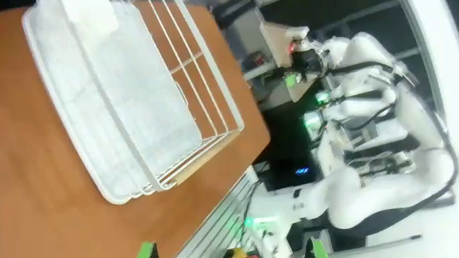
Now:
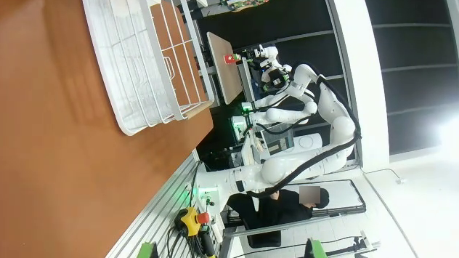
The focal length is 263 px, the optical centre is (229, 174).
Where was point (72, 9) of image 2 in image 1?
[24, 69]
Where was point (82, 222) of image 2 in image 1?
out of view
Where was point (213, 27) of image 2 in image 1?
[277, 15]
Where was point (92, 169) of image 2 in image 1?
out of view
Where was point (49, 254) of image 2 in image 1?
out of view
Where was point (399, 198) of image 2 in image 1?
out of view
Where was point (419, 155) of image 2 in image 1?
out of view
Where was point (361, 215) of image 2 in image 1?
[450, 210]
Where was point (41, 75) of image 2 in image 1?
out of view
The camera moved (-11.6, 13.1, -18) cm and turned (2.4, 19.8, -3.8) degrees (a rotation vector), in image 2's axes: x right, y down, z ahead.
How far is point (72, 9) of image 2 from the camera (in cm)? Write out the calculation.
Same point in image 1: (24, 69)
Lens distortion: too large to triangulate
Estimated depth ~ 37.3 cm
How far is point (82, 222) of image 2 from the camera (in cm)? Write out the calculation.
Same point in image 1: out of view, so can't triangulate
Estimated depth ~ 35.5 cm
